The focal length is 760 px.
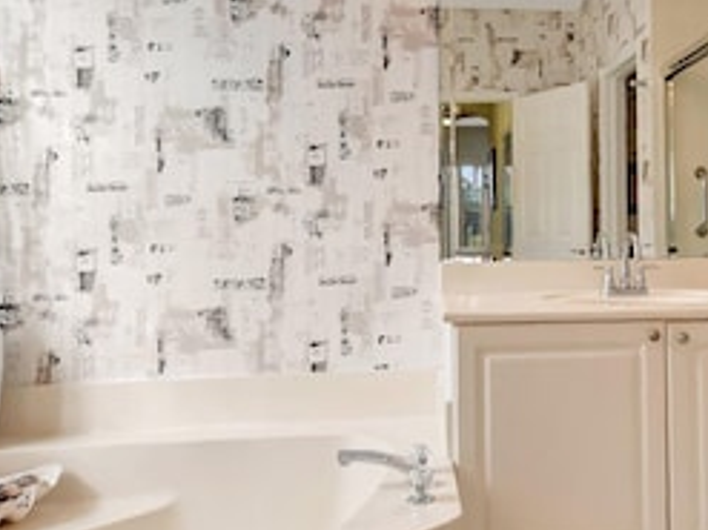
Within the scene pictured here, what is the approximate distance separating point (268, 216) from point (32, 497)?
2.90 ft

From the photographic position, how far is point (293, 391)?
2235mm

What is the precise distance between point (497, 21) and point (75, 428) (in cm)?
165

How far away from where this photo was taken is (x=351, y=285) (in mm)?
2218

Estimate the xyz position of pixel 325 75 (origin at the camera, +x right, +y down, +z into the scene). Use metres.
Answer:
(-0.07, -0.54, 2.18)

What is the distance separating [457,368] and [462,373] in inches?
0.7

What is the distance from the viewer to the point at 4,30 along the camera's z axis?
7.39ft

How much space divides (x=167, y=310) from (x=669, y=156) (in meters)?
1.50

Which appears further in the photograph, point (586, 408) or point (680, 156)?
point (680, 156)

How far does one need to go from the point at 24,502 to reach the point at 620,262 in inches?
63.8

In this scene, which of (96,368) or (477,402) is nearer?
(477,402)

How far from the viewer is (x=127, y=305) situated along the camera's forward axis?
2272 millimetres

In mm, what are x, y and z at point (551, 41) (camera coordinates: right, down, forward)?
(582, -652, 2123)

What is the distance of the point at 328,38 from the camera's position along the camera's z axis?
2178mm

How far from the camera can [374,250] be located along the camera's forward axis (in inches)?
86.9

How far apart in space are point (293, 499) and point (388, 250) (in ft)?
2.33

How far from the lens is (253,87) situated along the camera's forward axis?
2.20 meters

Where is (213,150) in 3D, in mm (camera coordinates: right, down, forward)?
(-372, -326, 2219)

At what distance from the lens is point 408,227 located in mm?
2195

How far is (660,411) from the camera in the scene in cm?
172

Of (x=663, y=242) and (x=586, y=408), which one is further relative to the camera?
(x=663, y=242)
